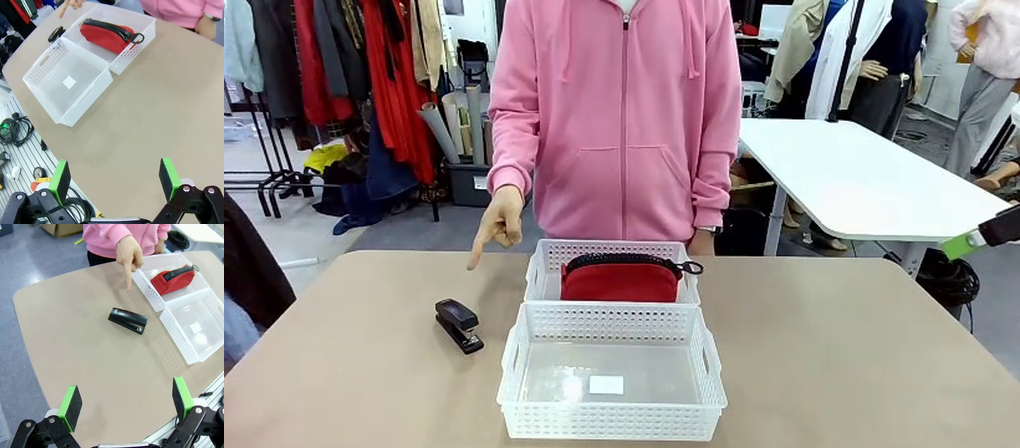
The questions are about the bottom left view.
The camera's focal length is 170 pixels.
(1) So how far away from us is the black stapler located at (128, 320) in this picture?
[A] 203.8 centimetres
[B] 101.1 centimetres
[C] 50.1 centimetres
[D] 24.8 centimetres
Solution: C
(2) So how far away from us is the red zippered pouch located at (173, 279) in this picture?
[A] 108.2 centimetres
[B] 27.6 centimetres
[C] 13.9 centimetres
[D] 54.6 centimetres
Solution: D
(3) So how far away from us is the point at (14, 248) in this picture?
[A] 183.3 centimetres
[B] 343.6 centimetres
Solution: A
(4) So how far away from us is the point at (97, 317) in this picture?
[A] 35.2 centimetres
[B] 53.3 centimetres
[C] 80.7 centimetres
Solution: B
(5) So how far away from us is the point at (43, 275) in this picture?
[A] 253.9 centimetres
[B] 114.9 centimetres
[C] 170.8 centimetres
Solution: C
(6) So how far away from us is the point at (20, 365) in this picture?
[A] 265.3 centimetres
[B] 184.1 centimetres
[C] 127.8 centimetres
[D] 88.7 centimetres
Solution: C
